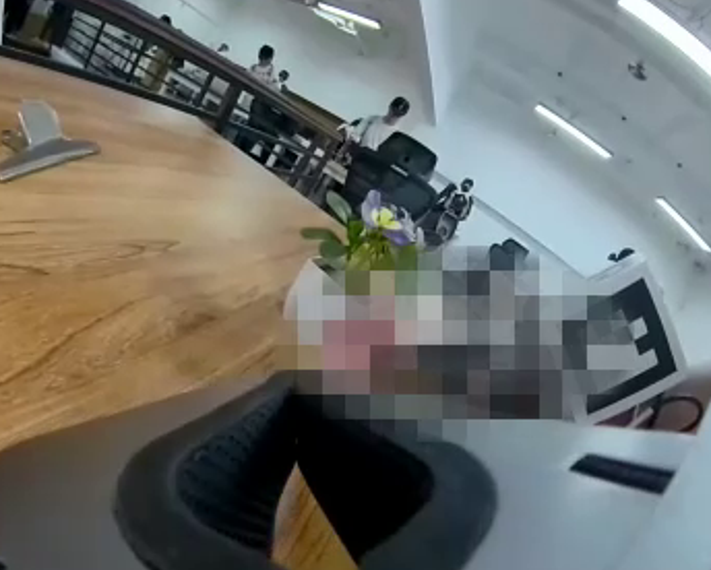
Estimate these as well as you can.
Let me know the depth of the metal binder clip seen at (44,141). In m, please. Roughly is fine. Answer in JSON. -> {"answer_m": 0.2}
Camera-wise, the spot at (344,42) or the spot at (232,314), which is closer? Answer in JSON. -> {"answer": "spot at (232,314)"}
How much distance separates the camera from the spot at (354,62), in m? Roughly is fine. Answer in JSON. -> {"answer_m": 4.2}
In this image, which is closer: the spot at (137,325) or the spot at (530,114)? Answer in JSON. -> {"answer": "spot at (137,325)"}
Give me the range from the camera to the spot at (205,312). In m, please. Roughly is fine. Answer in JSON. -> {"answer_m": 0.2}
How far is the spot at (321,106) from me, looking through this camera, in m? Roughly is fine. Answer in JSON. -> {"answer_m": 4.4}
